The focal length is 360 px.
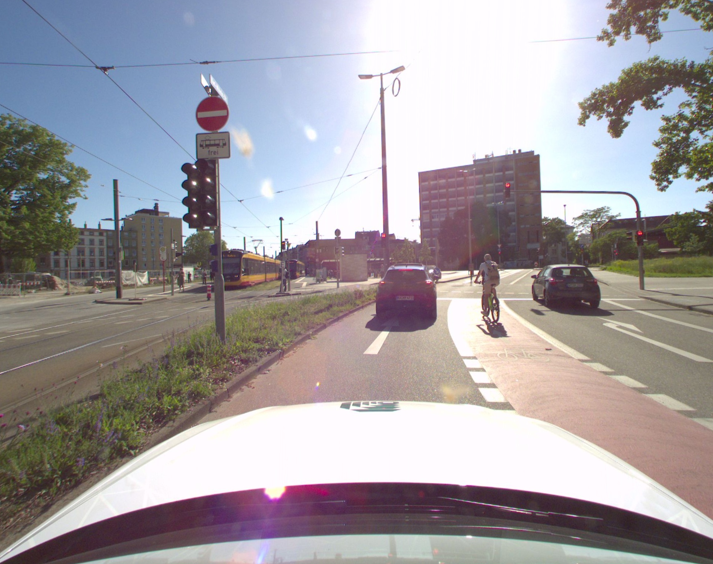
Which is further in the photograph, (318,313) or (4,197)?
(4,197)

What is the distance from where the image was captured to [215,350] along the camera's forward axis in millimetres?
5398

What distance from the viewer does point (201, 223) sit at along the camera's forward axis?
592cm

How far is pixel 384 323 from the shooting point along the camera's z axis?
9.53 meters

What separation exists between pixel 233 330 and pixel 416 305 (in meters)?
5.08

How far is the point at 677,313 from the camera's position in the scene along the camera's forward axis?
1069cm

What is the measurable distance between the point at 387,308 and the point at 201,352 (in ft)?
19.9

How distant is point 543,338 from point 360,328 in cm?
409

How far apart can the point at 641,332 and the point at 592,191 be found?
14012mm

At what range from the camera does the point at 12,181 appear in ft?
142

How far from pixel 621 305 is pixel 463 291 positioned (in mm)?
8250

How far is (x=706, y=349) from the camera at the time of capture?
20.6ft

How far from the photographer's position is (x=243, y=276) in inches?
1241

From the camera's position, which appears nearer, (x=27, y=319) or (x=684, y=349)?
(x=684, y=349)

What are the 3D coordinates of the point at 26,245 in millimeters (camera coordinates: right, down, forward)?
(-42269, -4689, 46782)

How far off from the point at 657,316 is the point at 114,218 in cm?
2661

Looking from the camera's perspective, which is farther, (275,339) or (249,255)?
(249,255)

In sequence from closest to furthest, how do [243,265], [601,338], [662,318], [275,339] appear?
1. [275,339]
2. [601,338]
3. [662,318]
4. [243,265]

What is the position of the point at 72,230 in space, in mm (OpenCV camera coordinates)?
(-36824, -6612, 47129)

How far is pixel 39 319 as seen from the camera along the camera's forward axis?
548 inches

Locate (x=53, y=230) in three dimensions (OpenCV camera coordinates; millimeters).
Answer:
(-37617, -6448, 45146)

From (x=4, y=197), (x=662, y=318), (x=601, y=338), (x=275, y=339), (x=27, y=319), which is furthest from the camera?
(x=4, y=197)

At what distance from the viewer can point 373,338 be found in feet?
25.2
